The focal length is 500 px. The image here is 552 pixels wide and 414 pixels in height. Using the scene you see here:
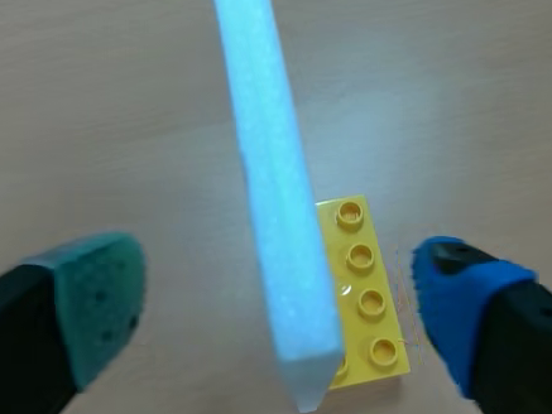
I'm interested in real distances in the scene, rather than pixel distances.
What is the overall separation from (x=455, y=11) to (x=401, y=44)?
1.24 inches

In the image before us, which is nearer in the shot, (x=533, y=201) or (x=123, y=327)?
(x=123, y=327)

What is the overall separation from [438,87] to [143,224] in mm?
133

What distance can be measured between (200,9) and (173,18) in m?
0.013

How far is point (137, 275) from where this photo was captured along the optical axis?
0.424ft

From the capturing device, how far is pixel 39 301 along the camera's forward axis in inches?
3.85

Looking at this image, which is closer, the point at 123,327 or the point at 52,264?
the point at 52,264

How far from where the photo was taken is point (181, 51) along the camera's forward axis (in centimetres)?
23.2

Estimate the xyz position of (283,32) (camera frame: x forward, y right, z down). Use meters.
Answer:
(0.229, 0.004, -0.079)

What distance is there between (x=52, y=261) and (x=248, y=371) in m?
0.086

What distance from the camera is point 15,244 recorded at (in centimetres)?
19.9

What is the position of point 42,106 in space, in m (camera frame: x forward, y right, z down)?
(0.226, -0.100, -0.043)

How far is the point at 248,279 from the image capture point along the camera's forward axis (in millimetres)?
182

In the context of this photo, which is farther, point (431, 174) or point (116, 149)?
point (116, 149)

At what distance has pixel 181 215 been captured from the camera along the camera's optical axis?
19.6 cm

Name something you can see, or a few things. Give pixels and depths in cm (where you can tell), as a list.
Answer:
- pale blue-white foam strip [268, 182]
- yellow studded brick [366, 301]: 15.8 cm

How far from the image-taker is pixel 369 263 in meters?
0.160

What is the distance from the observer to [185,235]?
0.631ft
